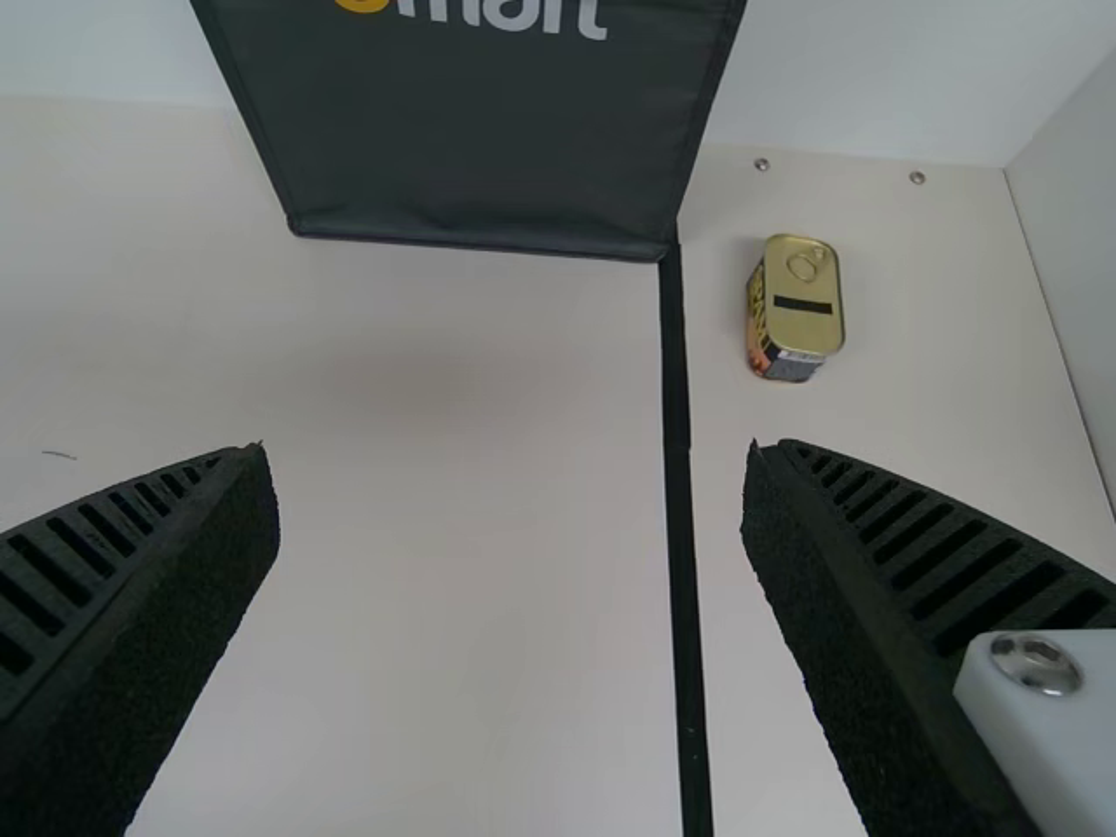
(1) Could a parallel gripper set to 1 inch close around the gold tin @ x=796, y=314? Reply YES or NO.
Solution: NO
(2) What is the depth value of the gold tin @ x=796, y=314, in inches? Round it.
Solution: 19 inches
